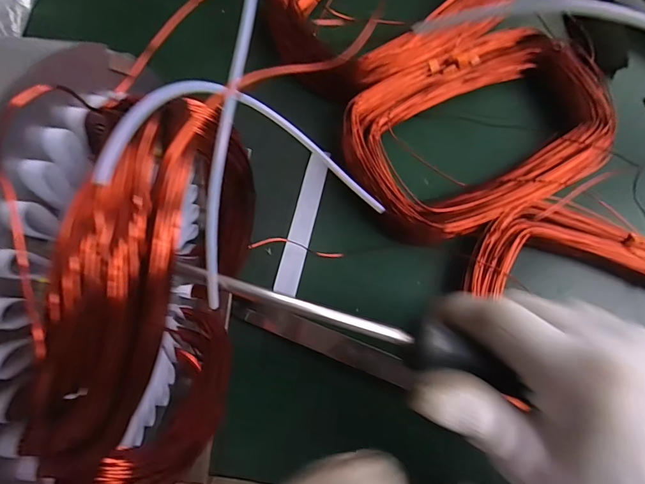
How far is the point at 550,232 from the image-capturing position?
0.846 feet

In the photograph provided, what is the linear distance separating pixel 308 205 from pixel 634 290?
225 millimetres

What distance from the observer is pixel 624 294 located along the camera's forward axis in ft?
0.901

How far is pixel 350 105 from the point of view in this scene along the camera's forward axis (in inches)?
10.64

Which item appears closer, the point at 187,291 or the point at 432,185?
the point at 187,291

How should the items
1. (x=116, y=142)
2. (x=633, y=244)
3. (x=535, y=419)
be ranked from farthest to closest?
1. (x=633, y=244)
2. (x=535, y=419)
3. (x=116, y=142)

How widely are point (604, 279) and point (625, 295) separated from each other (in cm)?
1.7

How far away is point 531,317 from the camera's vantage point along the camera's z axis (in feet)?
0.503

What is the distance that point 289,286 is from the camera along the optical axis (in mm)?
266

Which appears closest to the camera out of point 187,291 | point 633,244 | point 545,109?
point 187,291

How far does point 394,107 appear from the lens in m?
0.269

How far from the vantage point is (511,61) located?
283 millimetres

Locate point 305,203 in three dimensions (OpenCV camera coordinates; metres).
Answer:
(-0.012, -0.027, 0.278)

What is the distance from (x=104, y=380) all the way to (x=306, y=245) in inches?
7.60

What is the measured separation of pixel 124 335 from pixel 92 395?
1.3 cm

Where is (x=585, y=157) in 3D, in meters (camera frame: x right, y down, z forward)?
(0.169, -0.054, 0.260)

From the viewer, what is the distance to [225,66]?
0.326 m

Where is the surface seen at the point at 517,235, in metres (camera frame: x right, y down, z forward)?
(0.121, -0.004, 0.251)

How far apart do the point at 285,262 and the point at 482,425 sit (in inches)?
6.21

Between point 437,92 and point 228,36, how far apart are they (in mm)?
169

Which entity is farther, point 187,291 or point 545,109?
point 545,109

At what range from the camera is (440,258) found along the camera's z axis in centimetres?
25.9

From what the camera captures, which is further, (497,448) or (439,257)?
(439,257)
